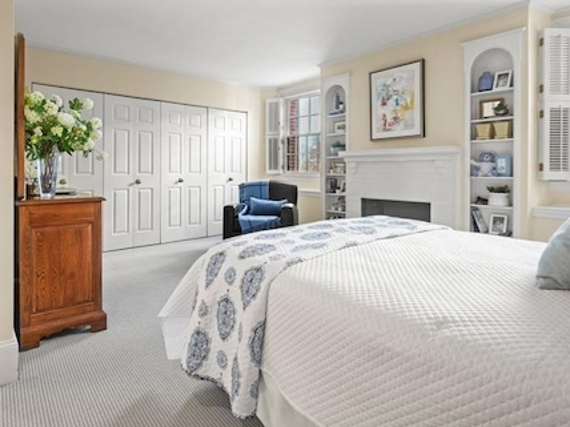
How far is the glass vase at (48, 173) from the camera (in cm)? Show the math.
Endpoints: (53, 149), (52, 197)
Actual span ≈ 32.2 cm
Span in the image = √((53 − 52)² + (197 − 149)²) = 48 px
Focal length ≈ 370 px
Distance from the camera = focal length × actual span ÷ span in the image = 370 × 32.2 ÷ 48 = 248.2 cm
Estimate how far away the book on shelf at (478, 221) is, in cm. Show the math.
Endpoints: (476, 206), (480, 232)
Actual span ≈ 26.1 cm
Span in the image = √((480 − 476)² + (232 − 206)²) = 26 px
Distance from the camera = focal length × actual span ÷ span in the image = 370 × 26.1 ÷ 26 = 371.4 cm
